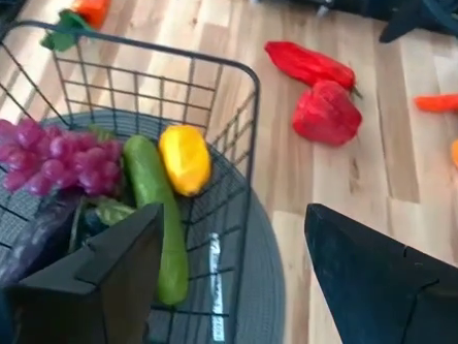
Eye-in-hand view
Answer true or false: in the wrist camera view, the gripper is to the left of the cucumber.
False.
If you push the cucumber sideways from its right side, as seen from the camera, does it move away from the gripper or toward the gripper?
Away from the gripper.
